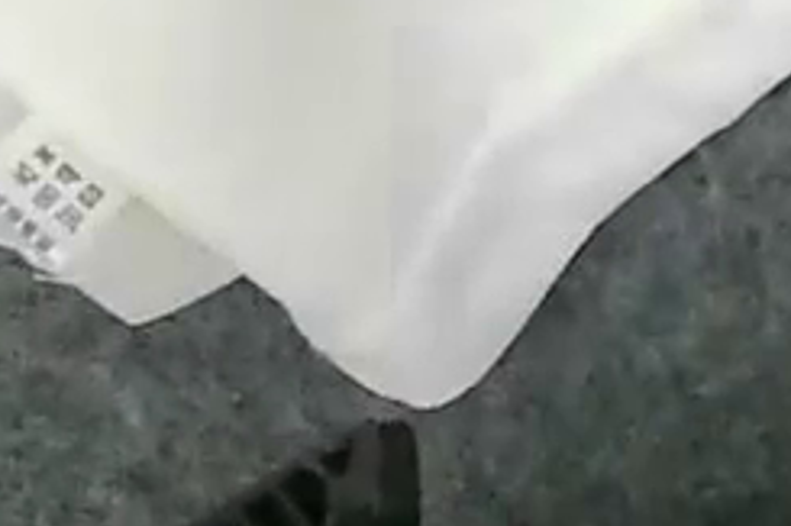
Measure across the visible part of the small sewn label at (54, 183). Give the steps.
Real size ≈ 1.4 cm
Edge pixels: (7, 231), (82, 156)
Size in pixels = √((82 − 7)² + (231 − 156)²) = 106 px
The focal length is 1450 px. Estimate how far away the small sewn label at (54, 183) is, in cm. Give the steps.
Depth = focal length × real size ÷ size in pixels = 1450 × 1.4 ÷ 106 = 19.2 cm
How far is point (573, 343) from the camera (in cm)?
20.5
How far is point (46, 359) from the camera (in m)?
0.21
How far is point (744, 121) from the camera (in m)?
0.19
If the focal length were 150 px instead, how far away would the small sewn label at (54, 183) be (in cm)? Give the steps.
Depth = focal length × real size ÷ size in pixels = 150 × 1.4 ÷ 106 = 2.0 cm
